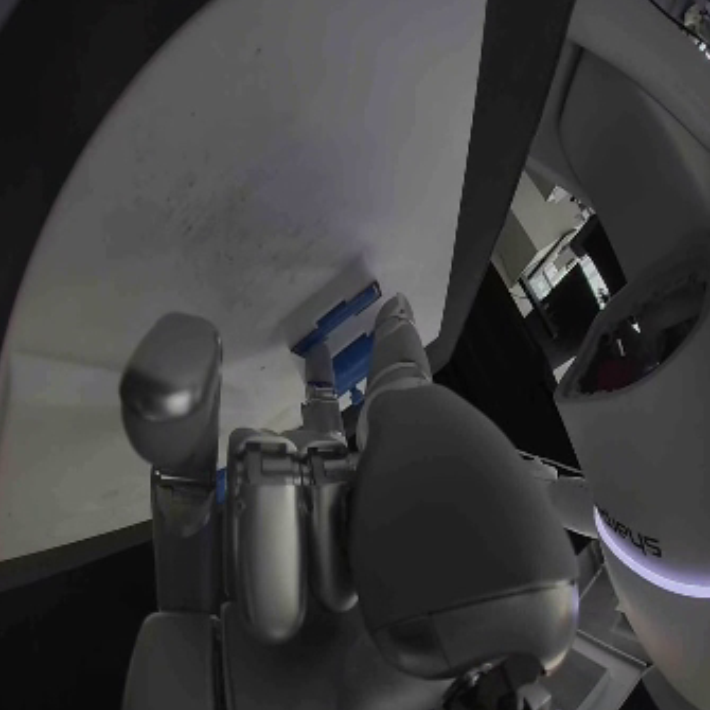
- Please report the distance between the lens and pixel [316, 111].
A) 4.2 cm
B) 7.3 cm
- B
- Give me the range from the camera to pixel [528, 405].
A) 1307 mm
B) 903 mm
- A
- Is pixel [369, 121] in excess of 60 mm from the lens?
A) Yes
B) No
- A
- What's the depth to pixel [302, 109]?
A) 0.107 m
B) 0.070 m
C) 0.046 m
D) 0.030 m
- B
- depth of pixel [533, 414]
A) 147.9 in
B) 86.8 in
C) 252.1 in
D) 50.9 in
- D
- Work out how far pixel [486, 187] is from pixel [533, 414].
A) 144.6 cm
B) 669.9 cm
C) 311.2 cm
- A
